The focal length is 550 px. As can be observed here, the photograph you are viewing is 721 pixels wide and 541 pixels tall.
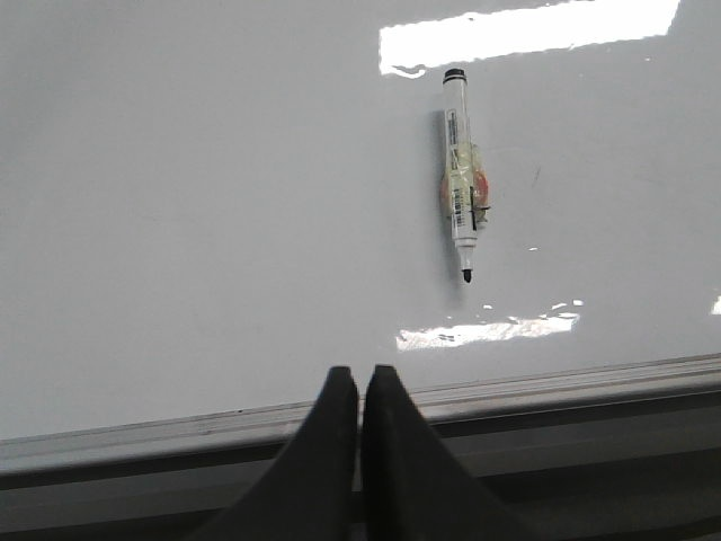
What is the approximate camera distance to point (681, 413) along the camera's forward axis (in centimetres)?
33.8

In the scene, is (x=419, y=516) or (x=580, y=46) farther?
(x=580, y=46)

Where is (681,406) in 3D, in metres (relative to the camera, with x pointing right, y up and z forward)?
(0.190, -0.094, 0.334)

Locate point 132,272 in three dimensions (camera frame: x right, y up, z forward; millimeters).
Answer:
(-143, -15, 349)

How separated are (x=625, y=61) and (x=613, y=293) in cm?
16.4

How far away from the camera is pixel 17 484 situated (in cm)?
32.3

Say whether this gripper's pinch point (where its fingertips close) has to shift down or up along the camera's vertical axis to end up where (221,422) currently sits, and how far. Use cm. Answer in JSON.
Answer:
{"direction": "down", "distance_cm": 6.8}

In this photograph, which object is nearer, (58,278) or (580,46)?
(58,278)

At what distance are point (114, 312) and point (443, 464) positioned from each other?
12.19 inches

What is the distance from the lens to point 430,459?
7.9 cm

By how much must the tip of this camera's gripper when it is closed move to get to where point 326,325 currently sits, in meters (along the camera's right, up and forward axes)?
(-0.021, -0.014, 0.224)

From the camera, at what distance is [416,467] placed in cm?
7.7

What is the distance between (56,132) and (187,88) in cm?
9.1

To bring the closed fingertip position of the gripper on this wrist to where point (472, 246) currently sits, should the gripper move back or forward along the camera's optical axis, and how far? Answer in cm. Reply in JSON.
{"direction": "forward", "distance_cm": 21.6}

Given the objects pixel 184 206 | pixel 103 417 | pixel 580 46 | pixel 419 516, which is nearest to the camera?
pixel 419 516

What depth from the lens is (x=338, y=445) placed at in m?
0.082

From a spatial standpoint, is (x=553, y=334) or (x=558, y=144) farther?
(x=558, y=144)

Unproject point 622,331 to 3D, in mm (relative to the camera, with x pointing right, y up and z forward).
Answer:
(159, -51, 340)

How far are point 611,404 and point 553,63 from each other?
22.7 cm

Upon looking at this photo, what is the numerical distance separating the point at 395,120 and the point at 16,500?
33.3 cm

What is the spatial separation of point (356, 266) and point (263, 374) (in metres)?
0.087

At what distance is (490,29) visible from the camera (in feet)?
1.295

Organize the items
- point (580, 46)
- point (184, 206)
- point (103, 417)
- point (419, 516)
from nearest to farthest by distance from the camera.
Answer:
1. point (419, 516)
2. point (103, 417)
3. point (184, 206)
4. point (580, 46)

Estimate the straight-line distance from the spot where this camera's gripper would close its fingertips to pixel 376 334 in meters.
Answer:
0.224

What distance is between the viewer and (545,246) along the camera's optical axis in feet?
1.160

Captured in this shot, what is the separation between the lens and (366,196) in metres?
0.362

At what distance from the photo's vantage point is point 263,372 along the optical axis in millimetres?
333
